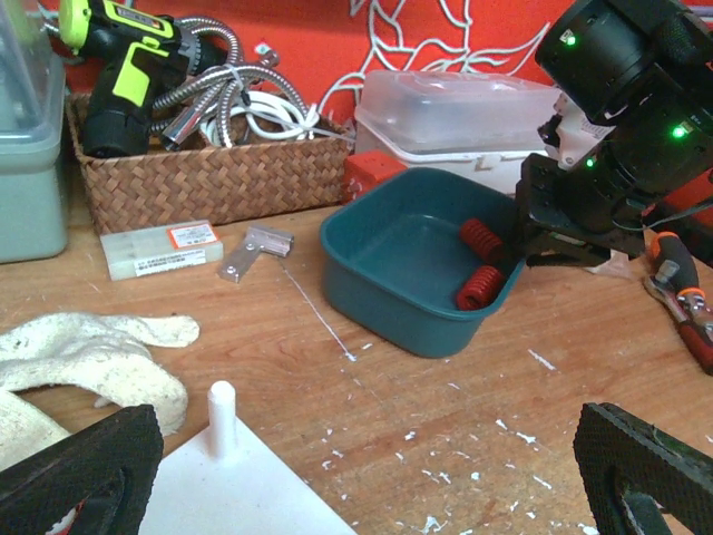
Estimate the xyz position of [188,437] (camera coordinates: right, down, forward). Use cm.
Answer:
(-11.1, 10.4, 27.4)

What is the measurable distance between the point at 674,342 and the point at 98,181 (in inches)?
22.34

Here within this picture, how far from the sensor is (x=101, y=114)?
36.7cm

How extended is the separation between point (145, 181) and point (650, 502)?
0.41 m

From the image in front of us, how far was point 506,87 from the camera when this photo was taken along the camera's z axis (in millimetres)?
582

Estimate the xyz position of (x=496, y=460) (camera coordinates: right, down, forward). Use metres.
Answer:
(0.091, 0.130, 0.298)

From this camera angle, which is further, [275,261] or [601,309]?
[601,309]

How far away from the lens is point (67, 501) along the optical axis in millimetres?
68

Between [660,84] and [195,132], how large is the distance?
1.261 ft

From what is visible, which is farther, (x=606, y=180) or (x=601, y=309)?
(x=601, y=309)

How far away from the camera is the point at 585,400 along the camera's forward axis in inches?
14.04

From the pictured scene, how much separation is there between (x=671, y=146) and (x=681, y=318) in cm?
29.8

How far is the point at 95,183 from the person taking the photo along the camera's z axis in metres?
0.36

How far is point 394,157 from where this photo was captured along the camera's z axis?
1.733 feet

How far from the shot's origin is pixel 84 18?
0.40 meters

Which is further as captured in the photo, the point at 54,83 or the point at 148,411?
the point at 54,83

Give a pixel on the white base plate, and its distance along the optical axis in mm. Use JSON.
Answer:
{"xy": [240, 490], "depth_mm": 240}

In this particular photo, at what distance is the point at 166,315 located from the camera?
0.35 meters
